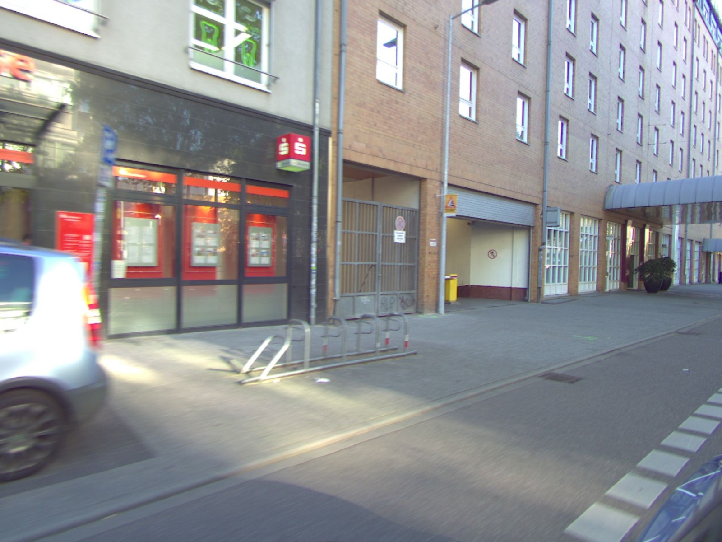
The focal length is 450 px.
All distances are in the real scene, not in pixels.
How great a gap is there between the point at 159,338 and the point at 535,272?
15622 millimetres

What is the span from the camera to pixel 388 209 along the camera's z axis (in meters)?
14.4

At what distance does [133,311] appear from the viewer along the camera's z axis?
24.9 ft

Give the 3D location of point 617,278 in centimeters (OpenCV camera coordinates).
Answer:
(1445, 37, 2644)

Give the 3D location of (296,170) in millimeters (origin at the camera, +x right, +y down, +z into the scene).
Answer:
(-1446, -2142, 9799)

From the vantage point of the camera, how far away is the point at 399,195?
14.2 meters

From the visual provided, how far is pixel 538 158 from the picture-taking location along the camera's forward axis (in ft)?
60.5

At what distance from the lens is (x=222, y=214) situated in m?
9.93

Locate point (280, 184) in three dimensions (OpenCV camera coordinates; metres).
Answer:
(-1.78, -1.82, 9.69)

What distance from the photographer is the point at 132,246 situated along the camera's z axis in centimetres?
778

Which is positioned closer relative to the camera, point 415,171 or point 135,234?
point 135,234

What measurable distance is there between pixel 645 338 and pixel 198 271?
32.0 feet

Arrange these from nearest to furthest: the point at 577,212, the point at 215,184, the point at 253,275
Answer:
1. the point at 215,184
2. the point at 253,275
3. the point at 577,212

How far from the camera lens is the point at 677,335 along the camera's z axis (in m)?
11.0

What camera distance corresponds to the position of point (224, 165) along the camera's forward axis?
8629 millimetres

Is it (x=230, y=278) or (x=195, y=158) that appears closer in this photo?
(x=195, y=158)

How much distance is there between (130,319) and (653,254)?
33.7 metres

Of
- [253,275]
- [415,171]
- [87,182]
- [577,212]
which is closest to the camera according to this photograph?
[87,182]

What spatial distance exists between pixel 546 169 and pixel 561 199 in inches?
76.9

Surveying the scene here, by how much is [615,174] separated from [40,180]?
86.7 feet

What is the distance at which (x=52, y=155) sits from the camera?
6510mm

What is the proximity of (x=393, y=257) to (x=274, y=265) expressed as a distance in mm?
4499

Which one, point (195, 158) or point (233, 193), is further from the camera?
point (233, 193)
